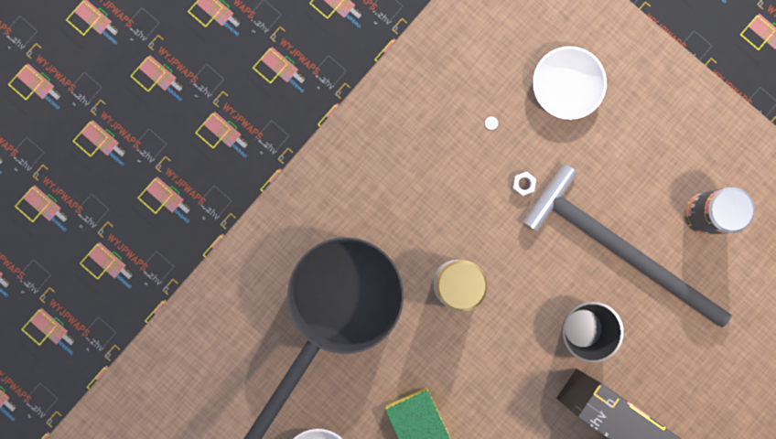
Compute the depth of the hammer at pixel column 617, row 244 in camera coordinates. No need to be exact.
~1.5 metres
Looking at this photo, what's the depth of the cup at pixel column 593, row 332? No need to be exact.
~1.5 metres
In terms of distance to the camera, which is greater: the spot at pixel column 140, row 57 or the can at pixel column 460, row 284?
the spot at pixel column 140, row 57
